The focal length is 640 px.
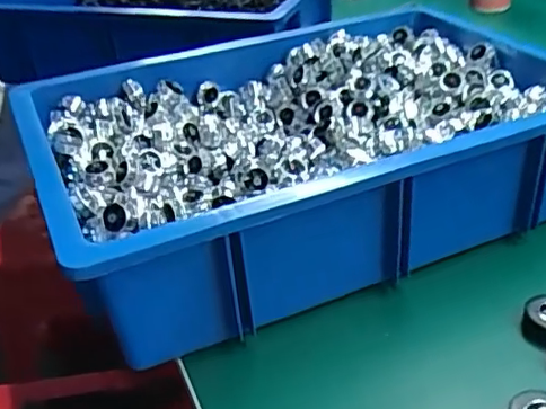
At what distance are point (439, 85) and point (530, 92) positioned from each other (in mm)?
91

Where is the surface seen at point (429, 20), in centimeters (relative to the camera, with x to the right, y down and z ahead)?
(18.6, -21.7, 76.3)

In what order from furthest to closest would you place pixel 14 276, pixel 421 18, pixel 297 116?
1. pixel 14 276
2. pixel 421 18
3. pixel 297 116

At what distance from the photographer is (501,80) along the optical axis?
636 millimetres

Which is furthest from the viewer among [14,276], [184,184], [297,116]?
[14,276]

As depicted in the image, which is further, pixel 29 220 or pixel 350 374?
pixel 29 220

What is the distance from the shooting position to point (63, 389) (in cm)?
82.4

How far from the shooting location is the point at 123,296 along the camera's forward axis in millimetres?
392

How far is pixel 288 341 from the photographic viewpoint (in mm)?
456

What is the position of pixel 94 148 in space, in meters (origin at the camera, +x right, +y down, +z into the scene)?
(-0.158, -0.049, 0.583)

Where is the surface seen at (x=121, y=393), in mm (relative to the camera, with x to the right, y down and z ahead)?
(-186, 233, 785)

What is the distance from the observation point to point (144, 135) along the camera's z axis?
1.992ft

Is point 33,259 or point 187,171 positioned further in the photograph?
point 33,259

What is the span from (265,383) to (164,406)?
36.5cm

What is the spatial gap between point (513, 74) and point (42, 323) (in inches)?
56.66

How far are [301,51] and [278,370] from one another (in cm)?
39.4

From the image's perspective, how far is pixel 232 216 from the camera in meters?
0.392

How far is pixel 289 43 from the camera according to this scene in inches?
28.59

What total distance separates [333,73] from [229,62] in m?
0.115

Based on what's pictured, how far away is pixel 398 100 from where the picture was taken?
2.066ft

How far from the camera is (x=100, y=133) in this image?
0.591m

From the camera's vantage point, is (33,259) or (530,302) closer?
(530,302)

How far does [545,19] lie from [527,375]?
40.98 inches
